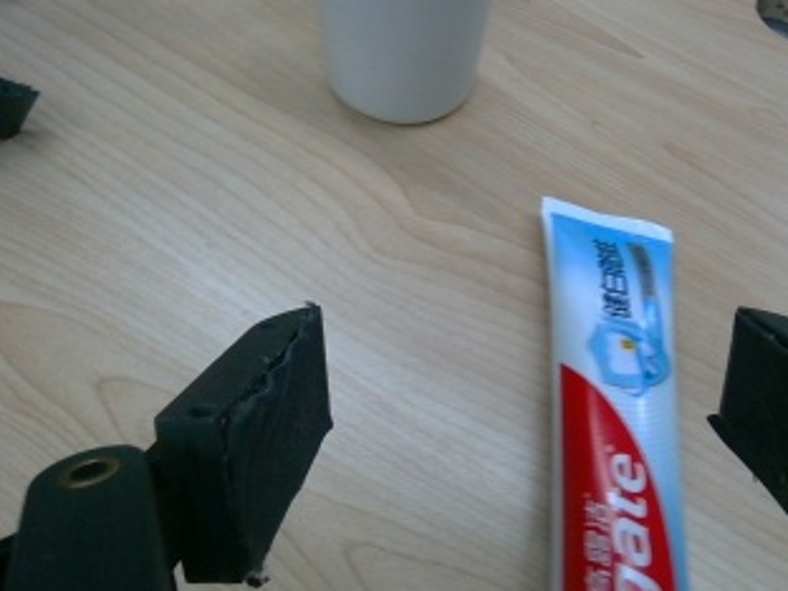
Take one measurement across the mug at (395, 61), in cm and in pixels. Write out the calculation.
Actual span ≈ 6.3 cm
Opposite edges: (327, 61), (476, 61)
Apparent span = 476 − 327 = 149 px
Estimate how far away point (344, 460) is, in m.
0.176
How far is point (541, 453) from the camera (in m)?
0.186
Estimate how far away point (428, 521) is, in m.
0.171
